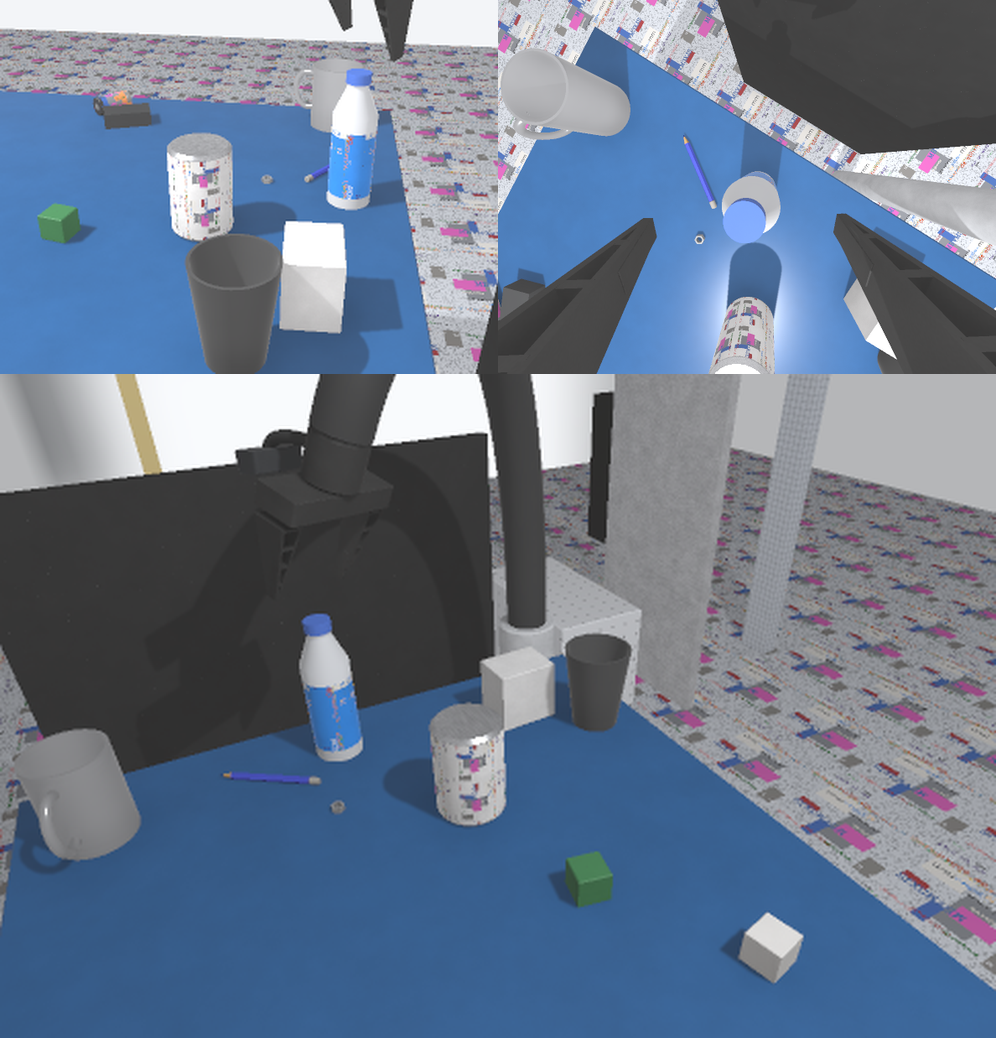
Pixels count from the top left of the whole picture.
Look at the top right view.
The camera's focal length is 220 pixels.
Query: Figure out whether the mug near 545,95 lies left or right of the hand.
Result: Left.
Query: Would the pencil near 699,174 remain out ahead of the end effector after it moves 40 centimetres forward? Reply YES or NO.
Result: NO.
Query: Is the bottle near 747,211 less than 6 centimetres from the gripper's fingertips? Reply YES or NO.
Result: YES.
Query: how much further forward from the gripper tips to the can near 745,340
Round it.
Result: 6 centimetres.
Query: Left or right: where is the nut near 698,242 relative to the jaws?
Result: Left.
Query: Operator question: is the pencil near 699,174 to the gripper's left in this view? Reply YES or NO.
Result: YES.
